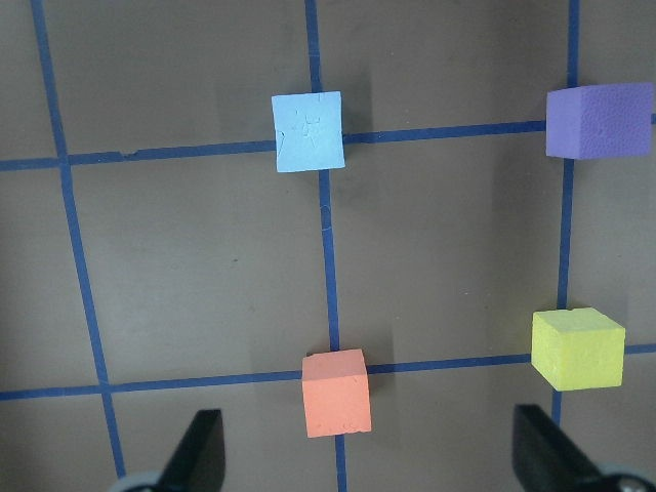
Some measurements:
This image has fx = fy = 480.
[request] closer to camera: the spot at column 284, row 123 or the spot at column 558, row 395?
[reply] the spot at column 284, row 123
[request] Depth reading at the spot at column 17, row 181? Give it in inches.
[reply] 18 inches
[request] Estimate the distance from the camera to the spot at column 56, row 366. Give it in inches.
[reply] 20 inches
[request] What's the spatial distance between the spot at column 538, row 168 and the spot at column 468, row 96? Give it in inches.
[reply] 4 inches
